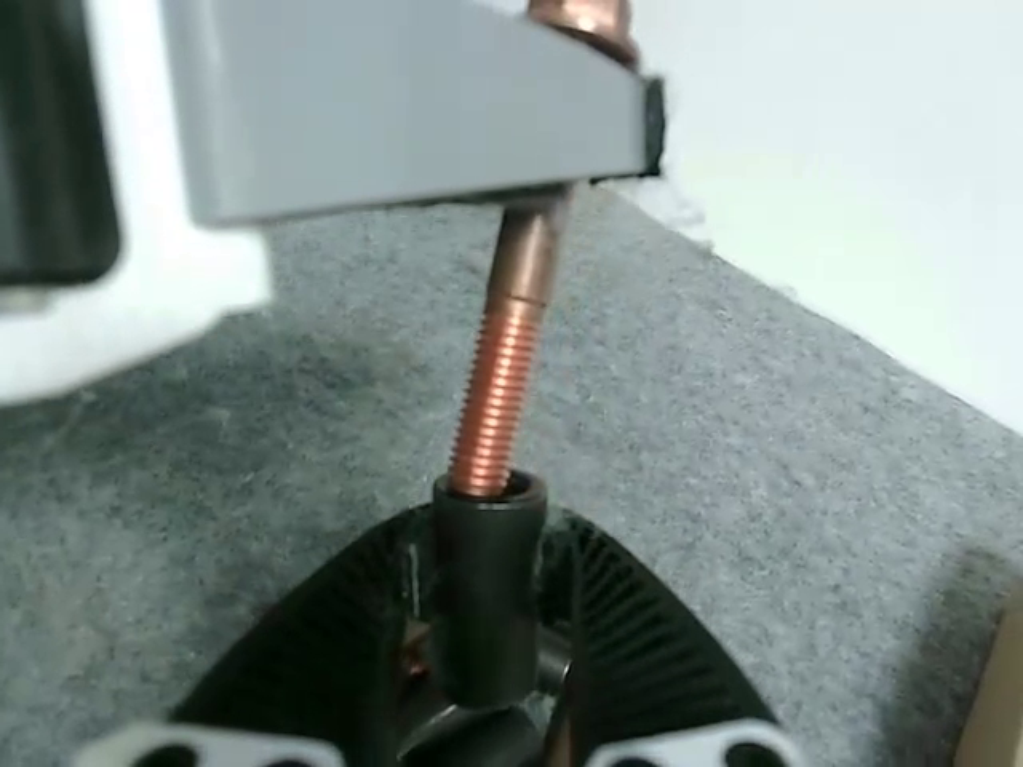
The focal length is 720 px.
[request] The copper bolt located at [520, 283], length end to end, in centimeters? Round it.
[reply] It comes to about 5 centimeters.
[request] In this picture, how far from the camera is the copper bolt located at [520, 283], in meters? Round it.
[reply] 0.11 meters from the camera.
